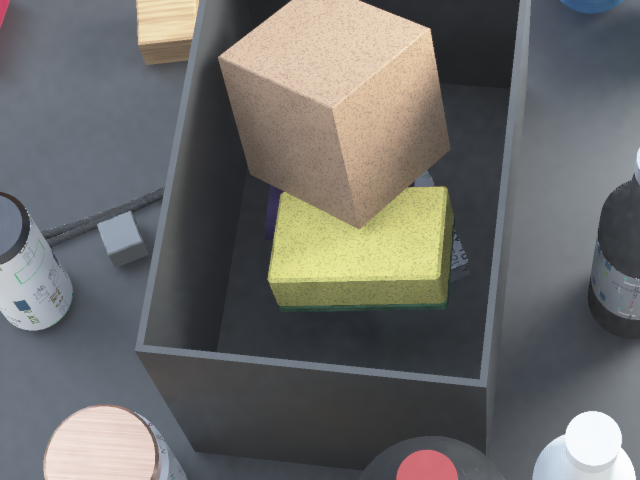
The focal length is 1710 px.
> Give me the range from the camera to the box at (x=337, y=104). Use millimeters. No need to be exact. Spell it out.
Nine hundred ninety-six millimetres
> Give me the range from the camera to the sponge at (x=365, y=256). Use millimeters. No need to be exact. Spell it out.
One thousand fifty-five millimetres
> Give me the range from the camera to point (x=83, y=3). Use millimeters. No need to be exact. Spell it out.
One thousand three hundred eighteen millimetres
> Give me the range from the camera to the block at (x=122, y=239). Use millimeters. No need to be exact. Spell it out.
One thousand two hundred twelve millimetres
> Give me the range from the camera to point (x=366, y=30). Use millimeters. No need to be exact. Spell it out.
One thousand forty-three millimetres
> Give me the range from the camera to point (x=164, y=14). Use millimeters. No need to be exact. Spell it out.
One thousand two hundred sixty-eight millimetres
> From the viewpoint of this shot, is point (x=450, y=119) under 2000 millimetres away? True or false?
True
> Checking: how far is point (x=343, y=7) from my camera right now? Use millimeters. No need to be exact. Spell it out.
One thousand sixty-five millimetres
